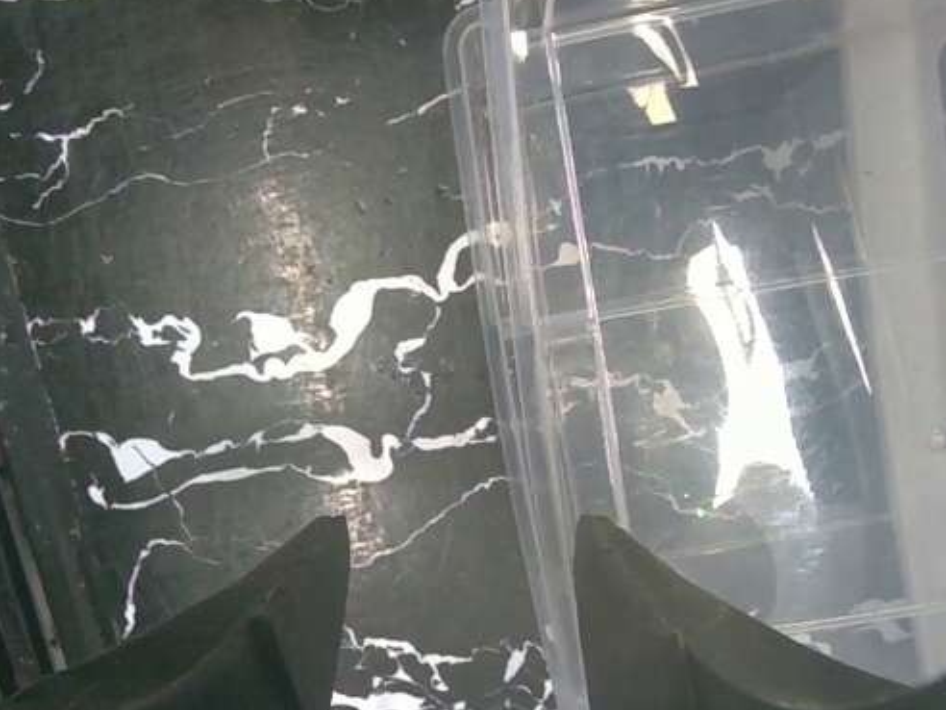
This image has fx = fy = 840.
the white plastic drawer organizer near (873, 191) offset from gripper (L/R) (cm): right by 12.6
measured depth of the white plastic drawer organizer near (873, 191) (cm): 25.2
